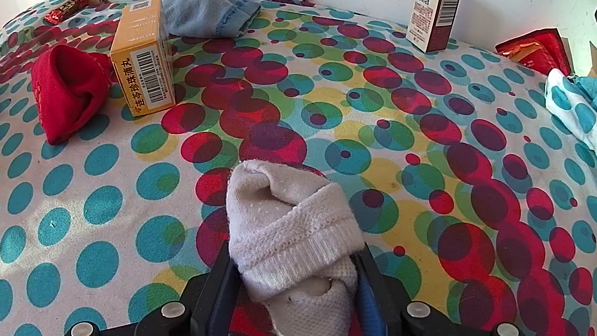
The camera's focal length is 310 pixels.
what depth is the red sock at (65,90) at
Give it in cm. 14.2 cm.
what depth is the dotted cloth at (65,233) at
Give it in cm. 13.0 cm.
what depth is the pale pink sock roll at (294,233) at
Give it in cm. 9.7 cm.
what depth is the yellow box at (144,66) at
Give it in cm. 15.9 cm.
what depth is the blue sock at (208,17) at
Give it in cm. 23.2 cm.
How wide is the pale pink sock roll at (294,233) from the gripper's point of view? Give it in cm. 4.2 cm.
